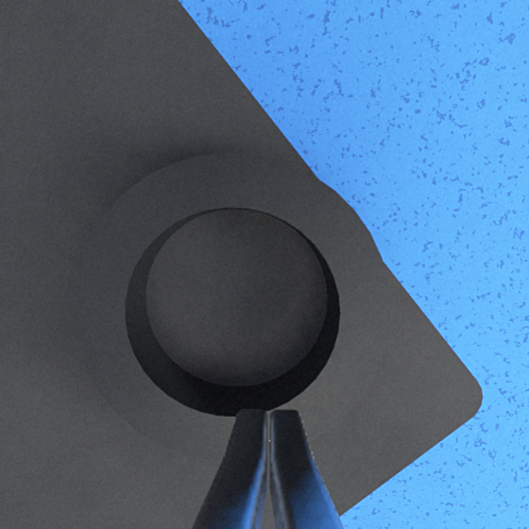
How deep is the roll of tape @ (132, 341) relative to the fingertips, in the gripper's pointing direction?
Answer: About 2 cm, forward only.
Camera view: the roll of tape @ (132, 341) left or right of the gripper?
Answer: Left for the roll of tape @ (132, 341).
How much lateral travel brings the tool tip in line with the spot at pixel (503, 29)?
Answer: Maybe 9 cm to the right.
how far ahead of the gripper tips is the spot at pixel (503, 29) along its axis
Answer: 5 cm in the pointing direction.
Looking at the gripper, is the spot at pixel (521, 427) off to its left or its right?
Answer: Pretty sure it's right.
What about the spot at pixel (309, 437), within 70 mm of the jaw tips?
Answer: Yes
